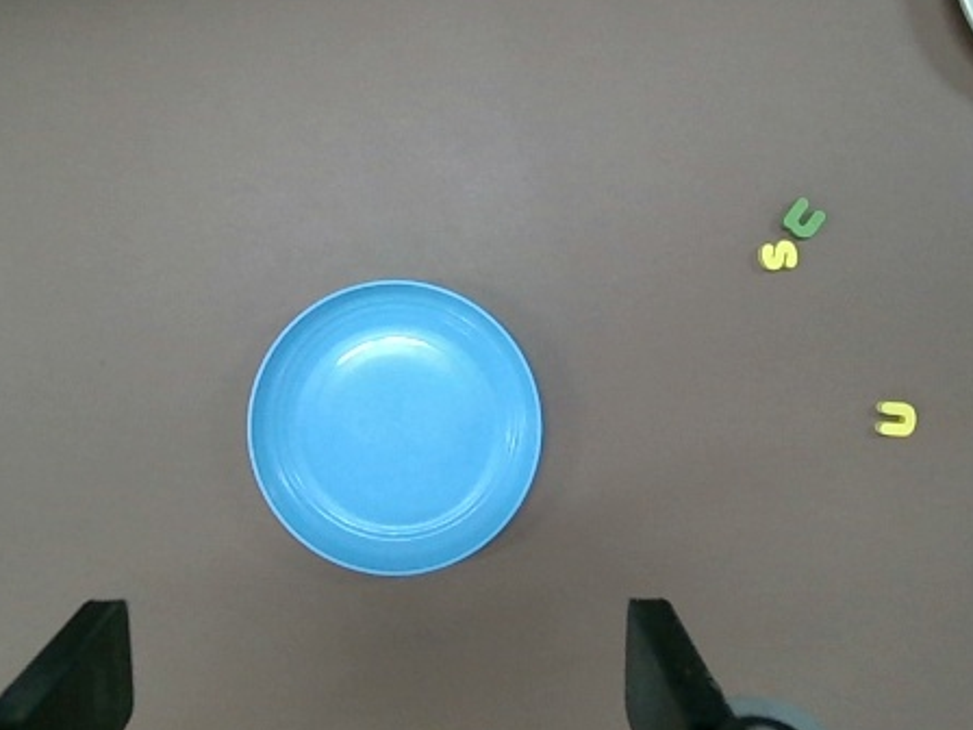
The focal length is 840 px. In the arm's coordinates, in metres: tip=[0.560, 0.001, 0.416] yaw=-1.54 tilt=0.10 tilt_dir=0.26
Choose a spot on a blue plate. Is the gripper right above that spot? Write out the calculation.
Blue plate: at (396, 420)
Where the gripper would land: (435, 392)
Gap right in the picture ≈ -0.028 m
Gap up in the picture ≈ -0.019 m
Picture right, in the arm's axes = (cos(yaw), sin(yaw)) = (cos(-1.54), sin(-1.54)) = (0.031, -1.000)
Picture up, in the arm's axes = (-sin(yaw), cos(yaw)) = (1.000, 0.031)
Move = gap right × picture right + gap up × picture up = -0.028 × (0.031, -1.000) + (-0.019) × (1.000, 0.031) = (-0.020, 0.027) m
Goal = tip + move = (0.560, 0.001) + (-0.020, 0.027) = (0.540, 0.028) m
Length of the move = √((-0.020)² + 0.027²) = 0.034 m
Lined up (within 0.02 m)? 0.034 ≥ 0.02, so no
